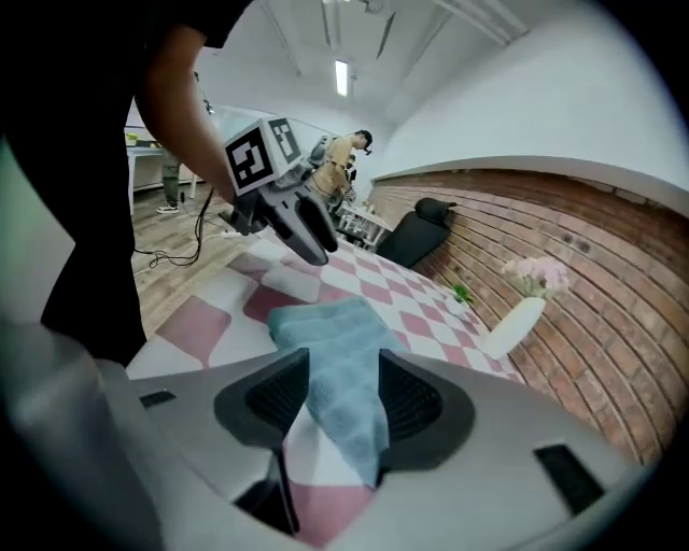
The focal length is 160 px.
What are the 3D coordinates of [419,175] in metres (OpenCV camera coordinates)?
(0.820, -1.068, 1.559)

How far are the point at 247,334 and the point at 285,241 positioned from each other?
11.8 cm

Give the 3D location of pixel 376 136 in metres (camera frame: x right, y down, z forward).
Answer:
(0.819, -3.622, 3.541)

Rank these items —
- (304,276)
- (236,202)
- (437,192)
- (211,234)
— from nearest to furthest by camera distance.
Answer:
1. (236,202)
2. (304,276)
3. (437,192)
4. (211,234)

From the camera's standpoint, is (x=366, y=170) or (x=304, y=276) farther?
(x=366, y=170)

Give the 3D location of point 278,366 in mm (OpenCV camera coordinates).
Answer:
(-33, 46, 69)

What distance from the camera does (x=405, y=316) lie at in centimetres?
32.3

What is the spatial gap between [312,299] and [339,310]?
0.178ft

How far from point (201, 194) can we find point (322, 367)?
3357 millimetres

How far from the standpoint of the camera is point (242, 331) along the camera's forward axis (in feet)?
0.503

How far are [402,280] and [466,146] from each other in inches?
39.72

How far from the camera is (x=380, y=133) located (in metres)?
3.508

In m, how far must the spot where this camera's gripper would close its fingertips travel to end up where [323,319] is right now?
0.091

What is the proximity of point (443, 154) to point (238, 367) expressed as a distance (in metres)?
1.530

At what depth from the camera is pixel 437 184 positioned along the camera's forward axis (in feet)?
3.853

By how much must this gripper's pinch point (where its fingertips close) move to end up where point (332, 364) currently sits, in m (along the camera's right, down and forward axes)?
(-0.007, 0.042, 0.046)

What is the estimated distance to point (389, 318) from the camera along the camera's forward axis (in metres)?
0.297

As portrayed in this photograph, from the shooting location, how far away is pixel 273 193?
0.166 m

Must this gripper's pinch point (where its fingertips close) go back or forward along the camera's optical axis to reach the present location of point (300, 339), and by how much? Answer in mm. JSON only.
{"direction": "forward", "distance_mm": 53}

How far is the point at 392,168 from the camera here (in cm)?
223.1

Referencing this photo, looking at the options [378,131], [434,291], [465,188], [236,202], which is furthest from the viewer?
[378,131]

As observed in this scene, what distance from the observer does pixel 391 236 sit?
1.205m

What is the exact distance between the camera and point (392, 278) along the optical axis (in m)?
0.477

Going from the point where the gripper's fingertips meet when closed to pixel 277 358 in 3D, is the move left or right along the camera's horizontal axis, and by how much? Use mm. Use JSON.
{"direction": "left", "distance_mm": 30}

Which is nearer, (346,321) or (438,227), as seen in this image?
(346,321)

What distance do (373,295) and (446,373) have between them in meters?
0.290

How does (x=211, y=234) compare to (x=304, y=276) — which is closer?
(x=304, y=276)
